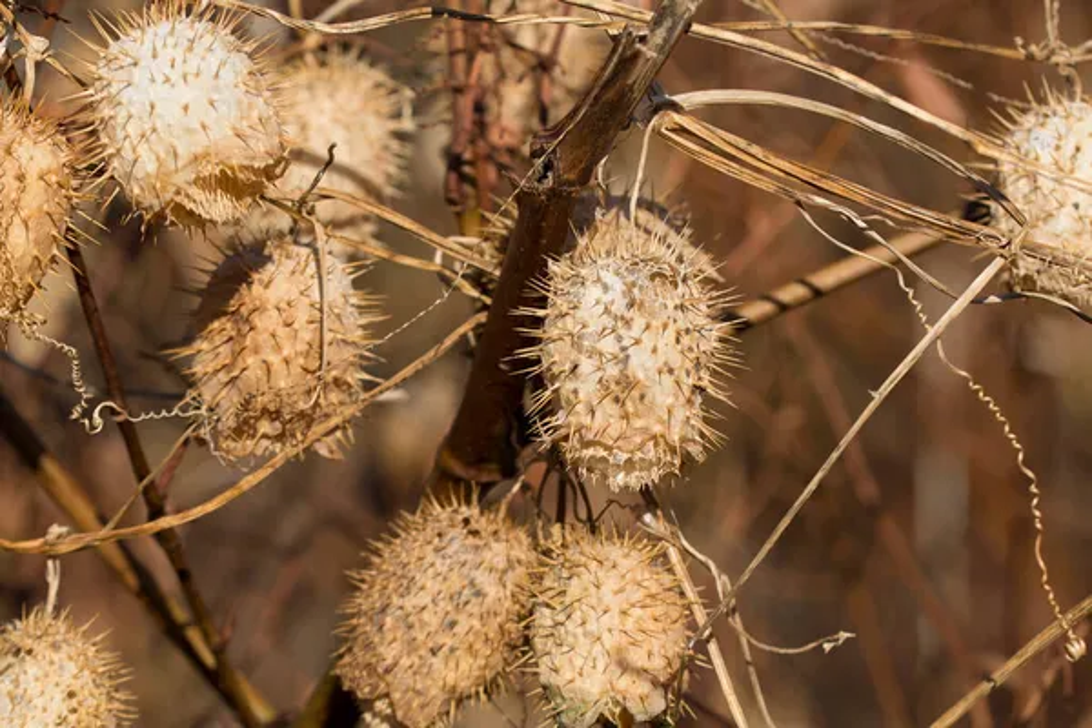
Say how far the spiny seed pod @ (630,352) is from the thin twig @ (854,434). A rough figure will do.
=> 4 cm.
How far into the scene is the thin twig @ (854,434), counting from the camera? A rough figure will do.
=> 30 cm.
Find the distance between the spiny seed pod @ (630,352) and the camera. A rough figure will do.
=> 28 cm.
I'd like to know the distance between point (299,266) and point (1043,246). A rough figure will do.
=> 13 cm.
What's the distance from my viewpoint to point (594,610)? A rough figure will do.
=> 30 cm.
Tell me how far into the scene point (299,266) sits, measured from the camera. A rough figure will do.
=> 33 cm.
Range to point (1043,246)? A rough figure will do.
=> 31 cm.
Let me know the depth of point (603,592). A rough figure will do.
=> 30 cm.
